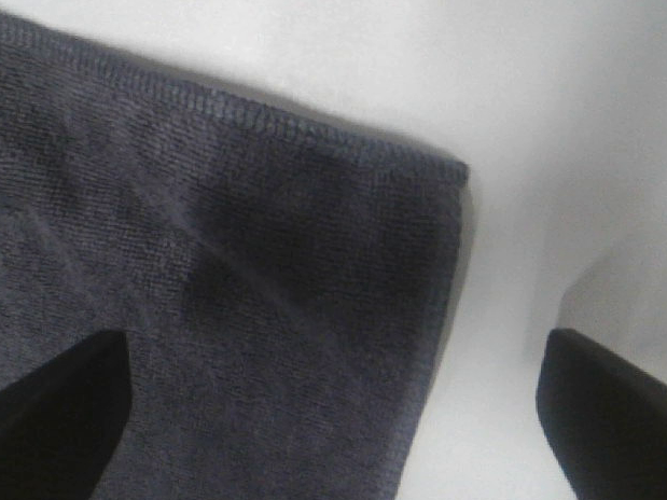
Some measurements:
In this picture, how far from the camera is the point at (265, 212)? Looks like 13.4 centimeters.
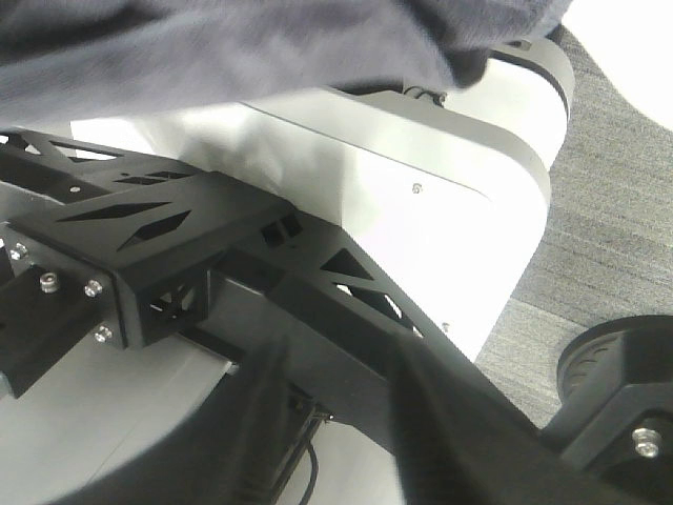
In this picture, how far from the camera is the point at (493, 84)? Looks like 56.1 centimeters.
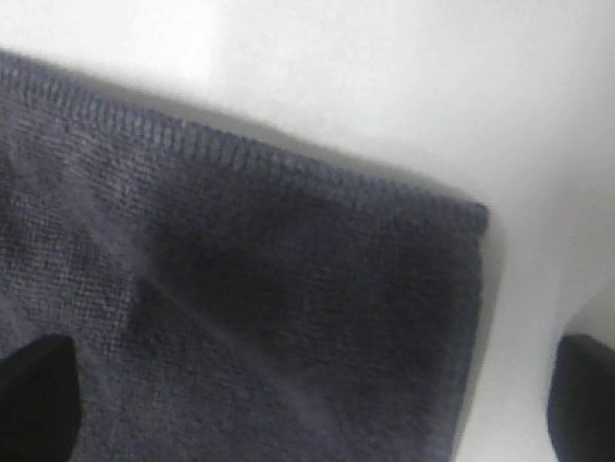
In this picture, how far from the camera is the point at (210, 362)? Looks like 14.4 centimeters.
